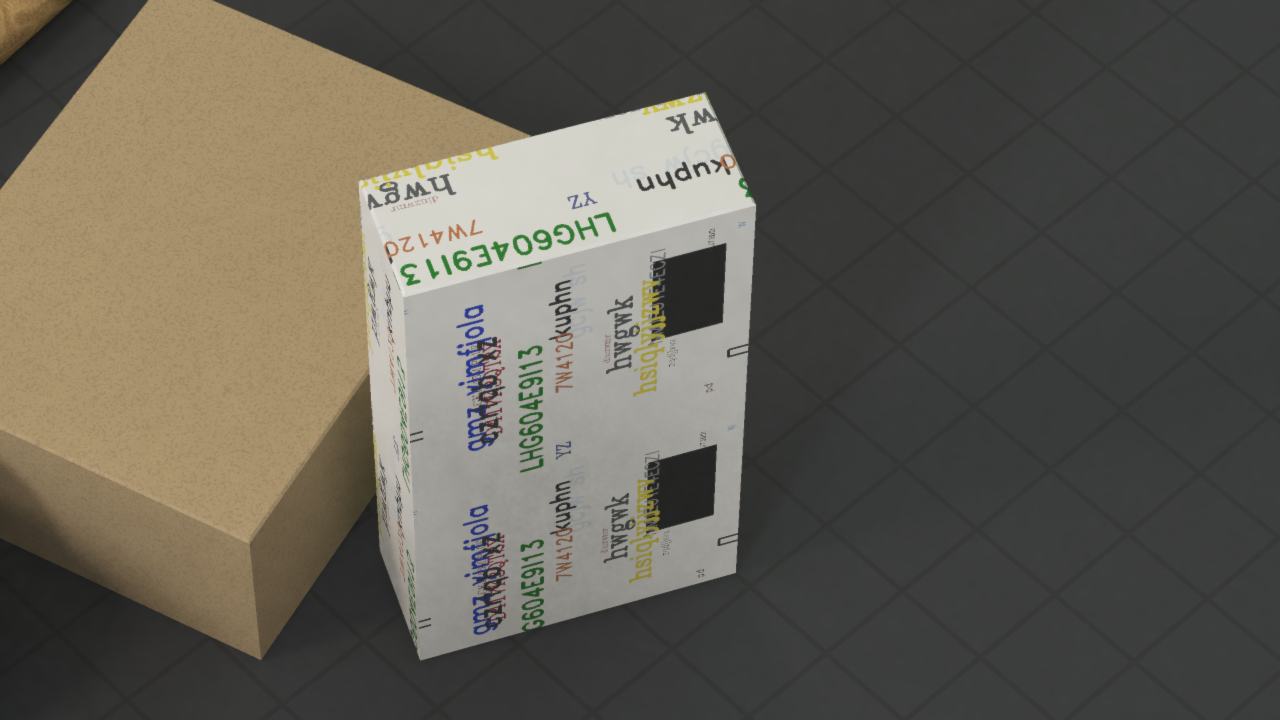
required jaw opening for the box at (558, 371) - 0.1 m
the box at (558, 371) z-depth - 1.2 m
